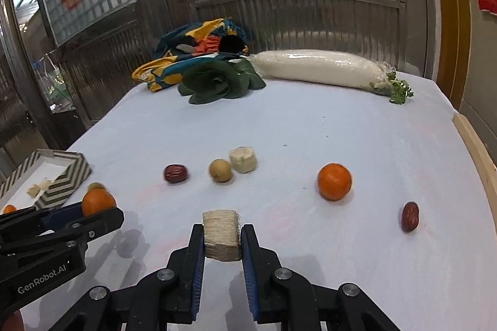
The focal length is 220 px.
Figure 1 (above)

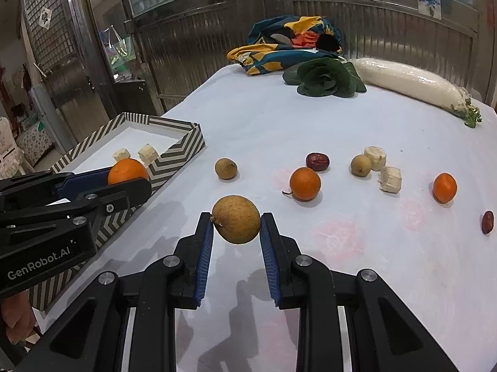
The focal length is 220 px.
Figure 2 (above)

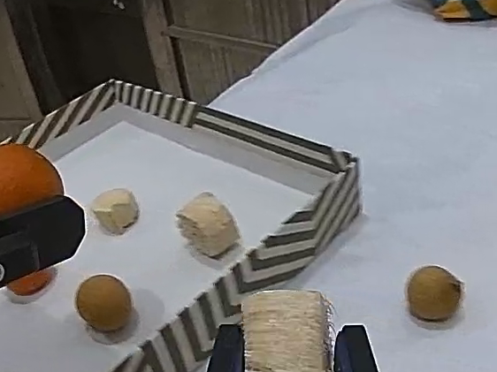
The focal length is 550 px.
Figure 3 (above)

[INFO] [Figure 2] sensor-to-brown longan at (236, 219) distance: 4.3 inches
